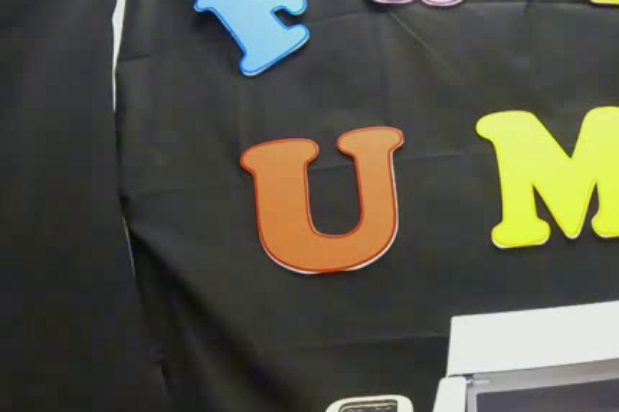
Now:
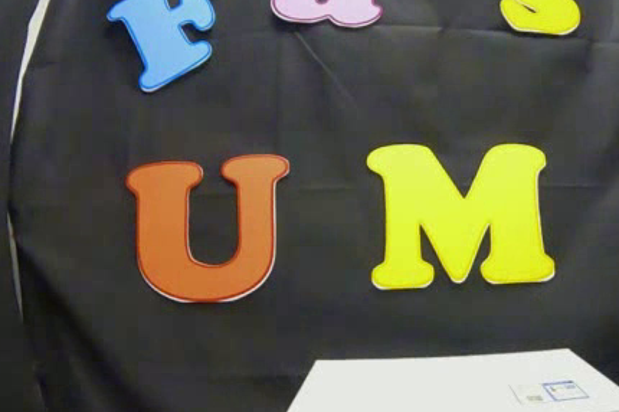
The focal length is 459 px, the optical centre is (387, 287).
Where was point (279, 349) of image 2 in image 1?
[406, 313]
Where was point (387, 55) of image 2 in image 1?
[480, 30]
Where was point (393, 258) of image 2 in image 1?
[511, 218]
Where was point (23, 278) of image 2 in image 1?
[139, 263]
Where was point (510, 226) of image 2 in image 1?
[615, 183]
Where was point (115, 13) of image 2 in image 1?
[203, 4]
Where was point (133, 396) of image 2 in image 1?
[260, 371]
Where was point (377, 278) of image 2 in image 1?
[498, 238]
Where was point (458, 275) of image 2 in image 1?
[572, 231]
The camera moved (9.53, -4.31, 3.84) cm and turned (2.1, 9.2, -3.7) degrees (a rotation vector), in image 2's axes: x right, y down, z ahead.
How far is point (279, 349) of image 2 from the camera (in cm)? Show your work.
Match in image 1: (406, 313)
Lens distortion: too large to triangulate
Estimated depth ≈ 81.0 cm
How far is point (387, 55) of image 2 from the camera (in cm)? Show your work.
Match in image 1: (480, 30)
Lens distortion: too large to triangulate
Estimated depth ≈ 79.3 cm
